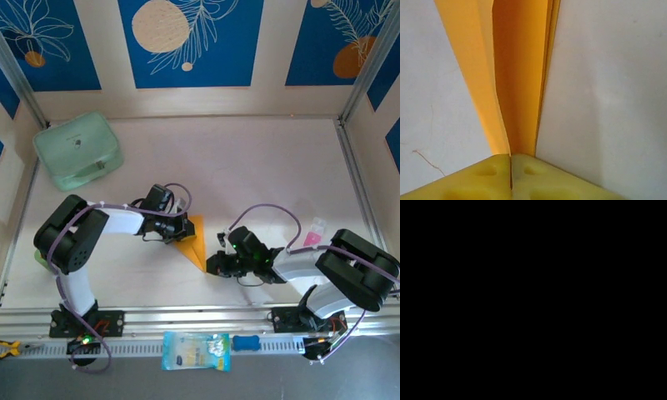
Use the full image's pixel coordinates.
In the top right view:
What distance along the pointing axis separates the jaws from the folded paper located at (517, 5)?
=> 12 mm.
